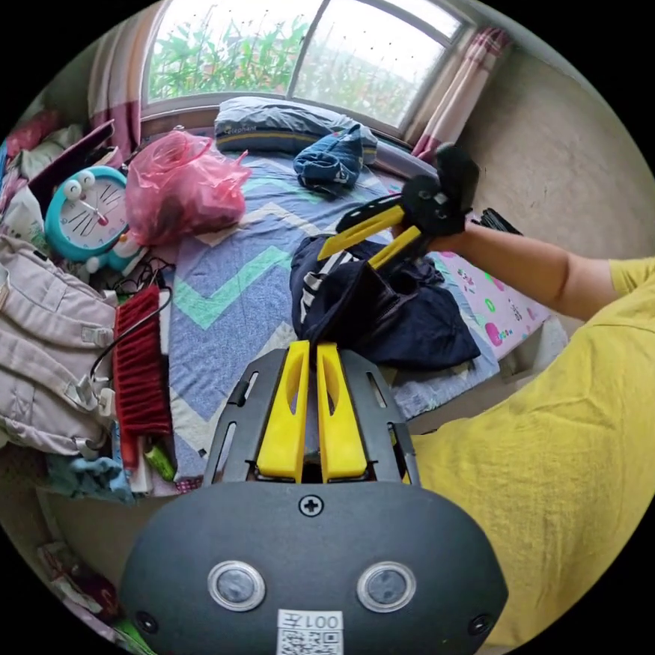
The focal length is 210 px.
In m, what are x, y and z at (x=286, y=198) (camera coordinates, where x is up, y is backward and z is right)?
(0.466, -0.678, -0.144)

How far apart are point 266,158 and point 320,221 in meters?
0.603

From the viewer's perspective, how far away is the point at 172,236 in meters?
0.455

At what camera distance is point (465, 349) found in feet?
1.690

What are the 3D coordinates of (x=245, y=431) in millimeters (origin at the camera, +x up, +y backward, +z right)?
(-37, -67, -30)

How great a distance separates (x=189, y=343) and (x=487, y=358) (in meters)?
0.851

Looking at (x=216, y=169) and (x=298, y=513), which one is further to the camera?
(x=216, y=169)

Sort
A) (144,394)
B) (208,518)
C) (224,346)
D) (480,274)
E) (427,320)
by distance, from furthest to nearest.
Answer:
(480,274) > (427,320) > (224,346) > (144,394) > (208,518)

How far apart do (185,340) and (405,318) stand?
1.616ft

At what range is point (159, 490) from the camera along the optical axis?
0.224 m

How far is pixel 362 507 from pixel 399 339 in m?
0.453

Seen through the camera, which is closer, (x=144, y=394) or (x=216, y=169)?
(x=144, y=394)

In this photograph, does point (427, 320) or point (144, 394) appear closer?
point (144, 394)

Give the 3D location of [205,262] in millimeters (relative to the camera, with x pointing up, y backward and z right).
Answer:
(162, -448, -292)

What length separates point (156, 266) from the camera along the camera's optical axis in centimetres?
43.7

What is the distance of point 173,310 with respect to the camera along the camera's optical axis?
365 millimetres

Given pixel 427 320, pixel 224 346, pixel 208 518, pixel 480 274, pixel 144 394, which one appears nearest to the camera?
pixel 208 518

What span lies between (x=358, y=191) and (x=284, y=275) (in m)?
0.703

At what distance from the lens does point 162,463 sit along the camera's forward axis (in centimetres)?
23.8

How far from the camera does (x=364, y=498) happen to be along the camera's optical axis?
1.73 inches

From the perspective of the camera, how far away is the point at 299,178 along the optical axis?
0.756 meters

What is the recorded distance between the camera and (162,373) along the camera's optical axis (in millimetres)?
290

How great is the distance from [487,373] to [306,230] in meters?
0.730
